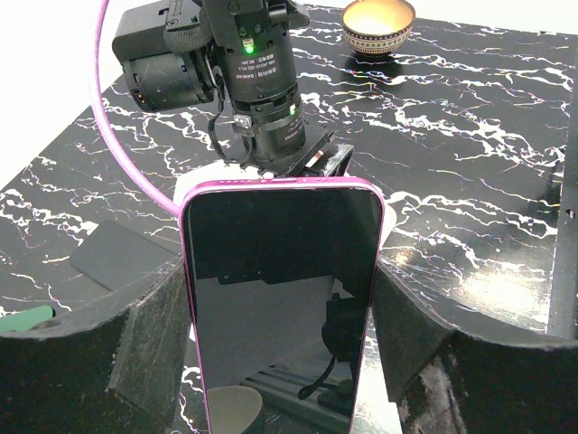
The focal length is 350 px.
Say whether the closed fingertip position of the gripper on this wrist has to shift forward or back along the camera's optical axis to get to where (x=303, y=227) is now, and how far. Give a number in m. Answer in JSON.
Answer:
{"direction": "back", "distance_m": 0.025}

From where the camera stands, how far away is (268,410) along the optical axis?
0.511 ft

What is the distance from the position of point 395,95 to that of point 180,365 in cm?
50.5

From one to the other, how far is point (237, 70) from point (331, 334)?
0.19 meters

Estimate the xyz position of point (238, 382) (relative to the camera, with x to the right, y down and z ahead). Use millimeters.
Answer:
(-22, 69, 149)

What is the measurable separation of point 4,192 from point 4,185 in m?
0.01

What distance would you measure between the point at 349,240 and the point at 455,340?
58mm

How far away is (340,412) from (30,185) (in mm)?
551

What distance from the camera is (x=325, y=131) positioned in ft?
1.06

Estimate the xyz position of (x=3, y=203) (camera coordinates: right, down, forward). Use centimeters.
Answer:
(-40.7, -2.3, 49.4)

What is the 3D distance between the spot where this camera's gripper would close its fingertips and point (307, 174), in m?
0.18

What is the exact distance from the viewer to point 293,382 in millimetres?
151

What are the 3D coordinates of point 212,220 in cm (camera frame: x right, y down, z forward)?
(-2.6, 0.0, 11.9)

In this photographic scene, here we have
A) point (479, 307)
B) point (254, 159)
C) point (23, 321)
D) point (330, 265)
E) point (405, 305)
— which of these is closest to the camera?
point (405, 305)

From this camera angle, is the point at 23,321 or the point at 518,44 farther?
the point at 518,44

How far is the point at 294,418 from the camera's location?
0.16m

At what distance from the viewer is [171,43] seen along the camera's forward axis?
0.23m

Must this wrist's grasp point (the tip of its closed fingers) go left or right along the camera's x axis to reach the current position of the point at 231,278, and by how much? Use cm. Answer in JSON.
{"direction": "left", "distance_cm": 1.9}

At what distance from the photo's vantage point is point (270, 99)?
264 mm

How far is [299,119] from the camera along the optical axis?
0.963ft

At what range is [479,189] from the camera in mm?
420

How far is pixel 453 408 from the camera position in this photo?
75 mm

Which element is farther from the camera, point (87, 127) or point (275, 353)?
point (87, 127)

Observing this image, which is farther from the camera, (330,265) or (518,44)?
(518,44)

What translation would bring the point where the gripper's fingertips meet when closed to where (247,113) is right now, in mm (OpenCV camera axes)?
(-32, -103, 126)

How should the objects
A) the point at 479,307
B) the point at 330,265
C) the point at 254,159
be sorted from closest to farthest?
the point at 330,265 → the point at 254,159 → the point at 479,307

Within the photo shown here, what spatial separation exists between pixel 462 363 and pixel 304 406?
0.341ft
